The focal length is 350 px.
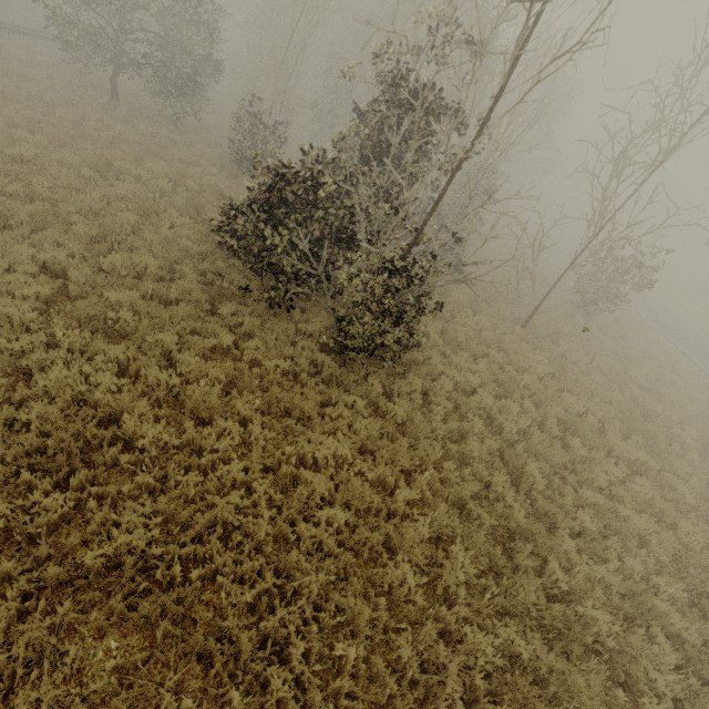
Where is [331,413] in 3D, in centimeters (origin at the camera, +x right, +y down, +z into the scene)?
(-46, 121, 723)

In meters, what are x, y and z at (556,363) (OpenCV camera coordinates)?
(7.20, 0.34, 12.62)

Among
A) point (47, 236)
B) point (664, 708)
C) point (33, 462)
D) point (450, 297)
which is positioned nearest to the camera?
point (33, 462)

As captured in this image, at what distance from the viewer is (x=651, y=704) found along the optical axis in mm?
4852

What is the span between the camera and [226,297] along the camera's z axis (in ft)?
28.6

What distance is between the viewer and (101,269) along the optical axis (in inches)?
322

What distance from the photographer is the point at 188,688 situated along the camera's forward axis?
3627mm

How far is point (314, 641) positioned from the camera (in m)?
4.07

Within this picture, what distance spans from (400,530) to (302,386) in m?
3.56

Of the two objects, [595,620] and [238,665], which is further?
[595,620]

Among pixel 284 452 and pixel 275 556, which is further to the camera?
pixel 284 452

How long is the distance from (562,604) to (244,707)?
5.17 metres

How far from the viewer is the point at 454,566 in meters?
5.04

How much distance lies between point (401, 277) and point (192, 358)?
4191 mm

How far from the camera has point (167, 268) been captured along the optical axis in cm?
893

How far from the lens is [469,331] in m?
12.2

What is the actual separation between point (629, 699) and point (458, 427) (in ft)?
15.7

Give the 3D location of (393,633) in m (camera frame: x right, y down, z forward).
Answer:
(0.53, 3.72, 4.73)

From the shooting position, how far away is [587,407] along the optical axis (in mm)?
11477

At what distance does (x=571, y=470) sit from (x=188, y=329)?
31.8 ft

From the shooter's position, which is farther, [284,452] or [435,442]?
[435,442]

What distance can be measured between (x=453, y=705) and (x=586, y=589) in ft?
10.8

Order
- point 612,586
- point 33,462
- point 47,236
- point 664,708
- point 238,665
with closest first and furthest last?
point 238,665 → point 33,462 → point 664,708 → point 612,586 → point 47,236
